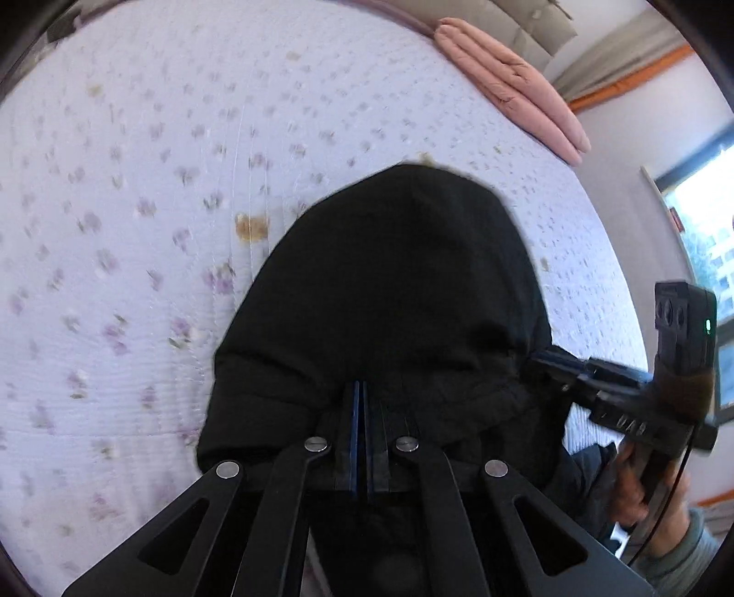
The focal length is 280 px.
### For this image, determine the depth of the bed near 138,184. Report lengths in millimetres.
about 123 mm

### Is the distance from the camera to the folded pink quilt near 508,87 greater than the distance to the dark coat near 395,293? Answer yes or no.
yes

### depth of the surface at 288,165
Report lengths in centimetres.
about 17.5 cm

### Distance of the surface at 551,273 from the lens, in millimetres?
about 296 mm

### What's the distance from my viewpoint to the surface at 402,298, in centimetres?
about 14.1 cm

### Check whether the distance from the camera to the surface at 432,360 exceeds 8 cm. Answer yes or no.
yes

